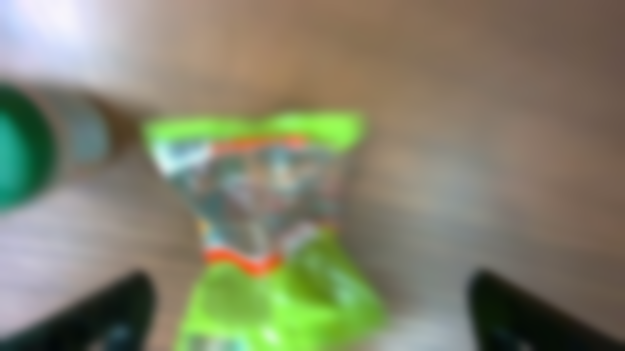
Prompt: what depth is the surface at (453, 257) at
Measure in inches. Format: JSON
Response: {"answer_in": 10.1}

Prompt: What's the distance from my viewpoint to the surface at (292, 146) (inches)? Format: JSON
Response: {"answer_in": 7.5}

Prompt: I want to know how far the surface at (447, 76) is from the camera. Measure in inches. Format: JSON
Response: {"answer_in": 8.7}

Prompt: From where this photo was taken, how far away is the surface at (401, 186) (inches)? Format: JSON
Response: {"answer_in": 9.3}

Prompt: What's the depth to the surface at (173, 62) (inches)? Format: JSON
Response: {"answer_in": 7.8}

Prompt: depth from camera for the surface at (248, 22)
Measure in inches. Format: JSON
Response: {"answer_in": 7.8}

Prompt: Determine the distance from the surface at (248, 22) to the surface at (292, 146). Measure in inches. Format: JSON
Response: {"answer_in": 3.3}

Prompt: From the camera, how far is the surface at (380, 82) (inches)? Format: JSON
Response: {"answer_in": 8.5}

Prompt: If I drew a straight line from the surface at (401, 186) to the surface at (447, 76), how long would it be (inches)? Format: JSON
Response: {"answer_in": 3.3}

